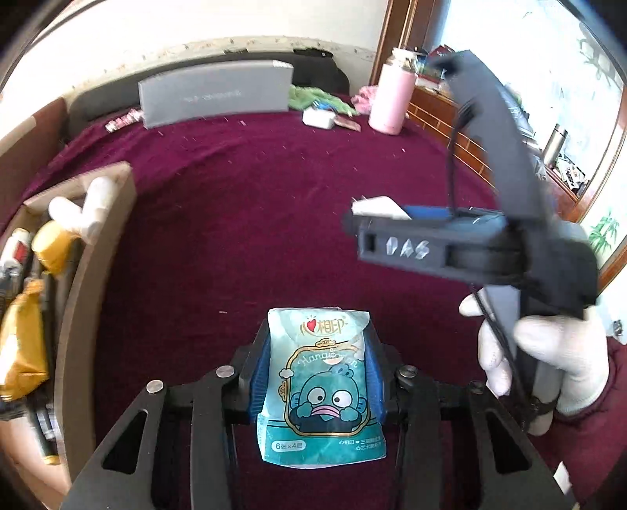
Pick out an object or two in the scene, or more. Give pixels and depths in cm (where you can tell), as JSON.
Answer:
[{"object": "cardboard box", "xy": [93, 271]}, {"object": "teal cartoon tissue pack", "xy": [319, 386], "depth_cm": 9.0}]

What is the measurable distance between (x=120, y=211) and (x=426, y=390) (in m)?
0.248

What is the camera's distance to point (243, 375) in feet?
0.248

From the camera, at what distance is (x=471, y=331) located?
157 millimetres

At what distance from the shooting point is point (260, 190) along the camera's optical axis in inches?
8.86

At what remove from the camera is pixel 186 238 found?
174 mm

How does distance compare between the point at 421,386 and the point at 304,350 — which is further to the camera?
the point at 304,350

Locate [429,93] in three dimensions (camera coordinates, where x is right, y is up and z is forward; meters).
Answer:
(0.546, 0.817, 0.827)

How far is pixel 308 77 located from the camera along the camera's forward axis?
112.4 cm

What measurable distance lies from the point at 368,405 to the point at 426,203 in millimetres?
245

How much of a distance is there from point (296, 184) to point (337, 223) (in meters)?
0.069

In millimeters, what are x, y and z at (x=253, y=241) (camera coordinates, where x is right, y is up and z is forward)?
(-47, 19, 182)

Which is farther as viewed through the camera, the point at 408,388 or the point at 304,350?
the point at 304,350

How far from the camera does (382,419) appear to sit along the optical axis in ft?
0.209

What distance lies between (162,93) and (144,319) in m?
0.398

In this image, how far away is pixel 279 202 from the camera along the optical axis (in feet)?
0.711

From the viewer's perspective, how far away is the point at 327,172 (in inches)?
10.43

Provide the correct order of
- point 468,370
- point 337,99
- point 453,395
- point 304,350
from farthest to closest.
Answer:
point 337,99 > point 468,370 > point 304,350 > point 453,395
